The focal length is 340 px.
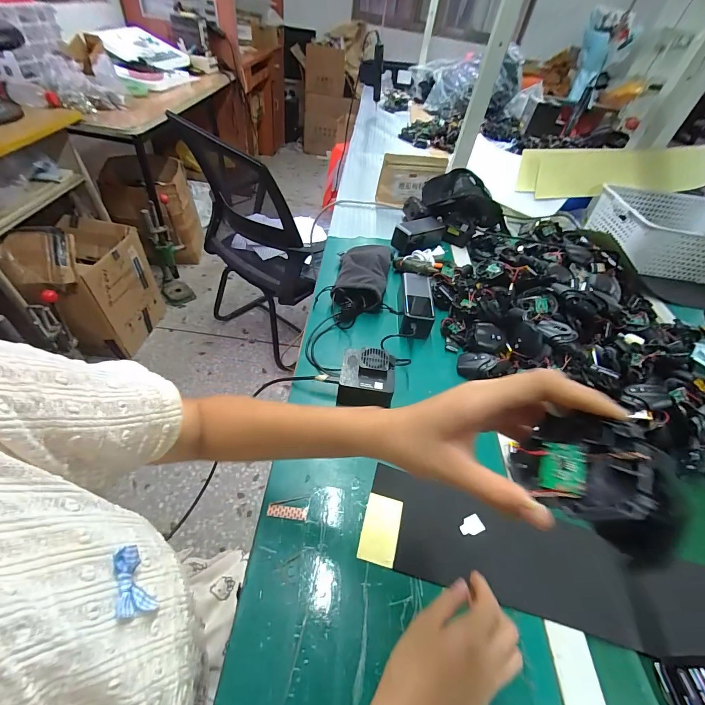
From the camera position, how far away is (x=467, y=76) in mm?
1759

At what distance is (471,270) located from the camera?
717mm

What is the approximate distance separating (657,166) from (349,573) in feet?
4.200

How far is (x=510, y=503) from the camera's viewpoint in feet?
0.562

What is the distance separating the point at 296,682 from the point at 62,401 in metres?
0.299

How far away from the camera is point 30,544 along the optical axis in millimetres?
158

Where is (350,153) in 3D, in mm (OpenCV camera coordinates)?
(-6, -731, 1245)

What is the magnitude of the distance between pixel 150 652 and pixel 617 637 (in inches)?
16.82

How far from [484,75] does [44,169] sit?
1331 millimetres

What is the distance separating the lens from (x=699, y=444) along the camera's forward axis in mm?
463

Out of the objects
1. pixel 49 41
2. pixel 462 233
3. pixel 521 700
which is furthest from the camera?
pixel 49 41

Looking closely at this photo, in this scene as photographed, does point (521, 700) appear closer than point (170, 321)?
Yes

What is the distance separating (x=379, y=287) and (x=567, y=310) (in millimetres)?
320

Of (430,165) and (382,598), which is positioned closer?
(382,598)

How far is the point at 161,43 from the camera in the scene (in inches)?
62.68

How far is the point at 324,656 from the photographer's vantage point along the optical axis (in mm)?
307

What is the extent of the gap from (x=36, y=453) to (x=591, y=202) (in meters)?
1.262

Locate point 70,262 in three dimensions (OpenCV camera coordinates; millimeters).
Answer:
(-871, -278, 1048)

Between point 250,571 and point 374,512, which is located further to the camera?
point 374,512

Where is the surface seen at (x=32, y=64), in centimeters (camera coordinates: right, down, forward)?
(-107.9, -97.1, 114.3)

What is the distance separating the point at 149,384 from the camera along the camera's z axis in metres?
0.265

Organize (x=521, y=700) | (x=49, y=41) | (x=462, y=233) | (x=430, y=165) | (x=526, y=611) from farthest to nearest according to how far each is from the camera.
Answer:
(x=49, y=41) → (x=430, y=165) → (x=462, y=233) → (x=526, y=611) → (x=521, y=700)

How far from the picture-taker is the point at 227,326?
1540 mm
